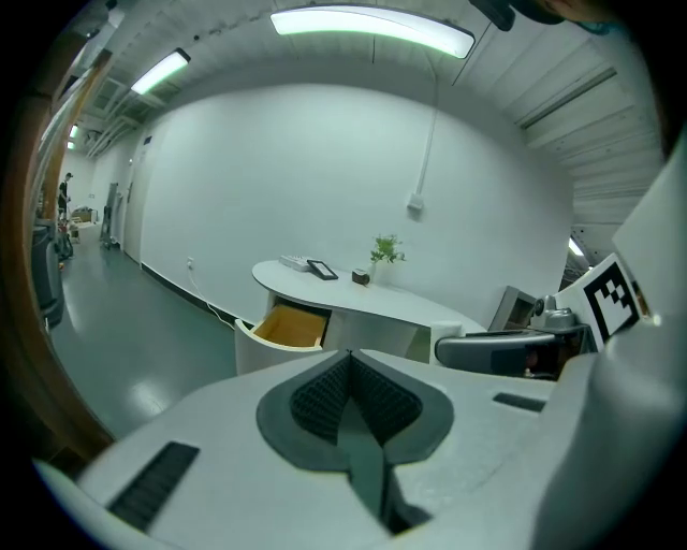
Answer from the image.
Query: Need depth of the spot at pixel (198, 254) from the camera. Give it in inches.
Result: 45.6
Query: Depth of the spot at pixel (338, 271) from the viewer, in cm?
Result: 105.9
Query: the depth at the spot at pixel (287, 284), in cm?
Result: 58.3
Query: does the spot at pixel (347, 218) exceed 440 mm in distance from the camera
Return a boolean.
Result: True
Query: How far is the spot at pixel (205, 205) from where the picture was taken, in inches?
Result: 42.3
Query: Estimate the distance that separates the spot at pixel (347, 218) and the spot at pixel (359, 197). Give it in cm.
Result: 16.2
